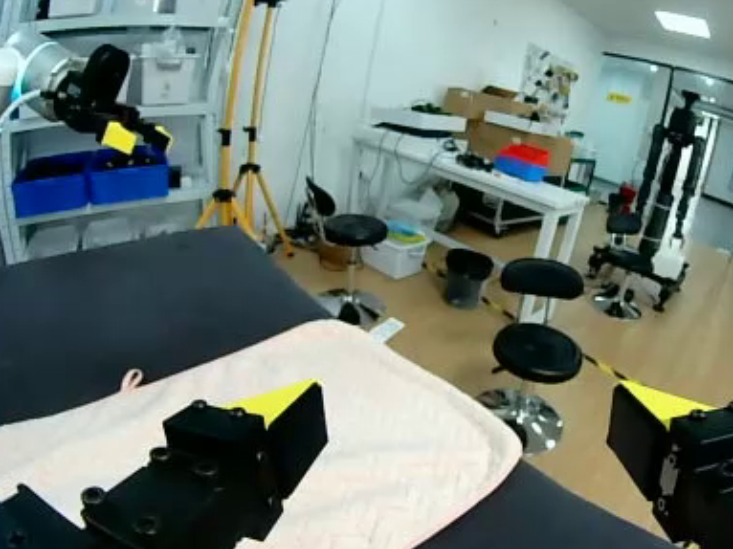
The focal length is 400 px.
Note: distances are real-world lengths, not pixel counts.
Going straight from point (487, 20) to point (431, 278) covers 221 cm.
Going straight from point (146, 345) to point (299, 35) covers 219 cm.
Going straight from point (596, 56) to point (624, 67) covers 38 cm.
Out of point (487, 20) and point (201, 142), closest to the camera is point (201, 142).
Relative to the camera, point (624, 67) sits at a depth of 351 cm.
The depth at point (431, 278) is 233 cm.
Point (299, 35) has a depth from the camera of 211 cm.
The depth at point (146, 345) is 52 cm.
